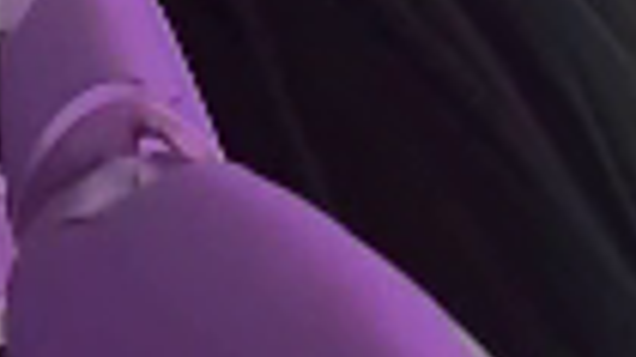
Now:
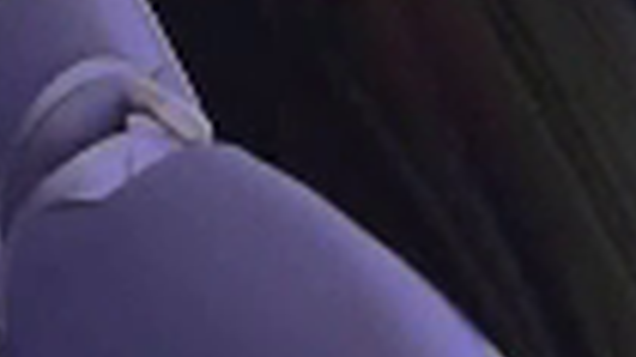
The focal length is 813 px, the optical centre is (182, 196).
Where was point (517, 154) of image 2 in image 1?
out of view
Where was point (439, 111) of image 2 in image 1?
out of view
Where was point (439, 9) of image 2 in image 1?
out of view
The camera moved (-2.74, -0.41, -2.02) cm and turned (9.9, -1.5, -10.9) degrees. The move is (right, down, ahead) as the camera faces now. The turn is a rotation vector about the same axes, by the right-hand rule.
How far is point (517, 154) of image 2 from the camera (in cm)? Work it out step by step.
Same point in image 1: out of view, so can't triangulate
Depth by eye ≈ 144.9 cm
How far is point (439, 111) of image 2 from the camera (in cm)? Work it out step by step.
Same point in image 1: out of view, so can't triangulate
Depth by eye ≈ 126.9 cm
